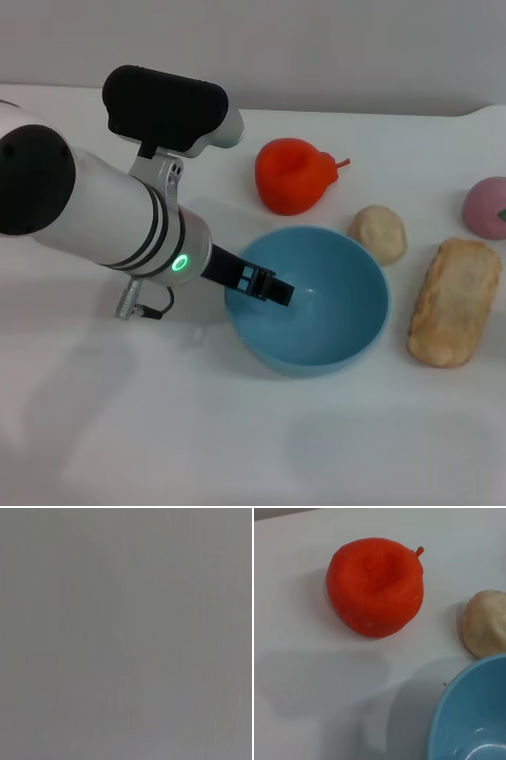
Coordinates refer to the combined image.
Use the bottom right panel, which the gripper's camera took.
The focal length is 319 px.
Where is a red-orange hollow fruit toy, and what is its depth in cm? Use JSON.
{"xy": [374, 586], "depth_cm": 24.8}
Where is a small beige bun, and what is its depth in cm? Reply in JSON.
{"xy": [499, 623], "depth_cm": 26.7}
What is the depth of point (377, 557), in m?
0.255
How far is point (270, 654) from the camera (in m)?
0.255
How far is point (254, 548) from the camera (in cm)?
30.2
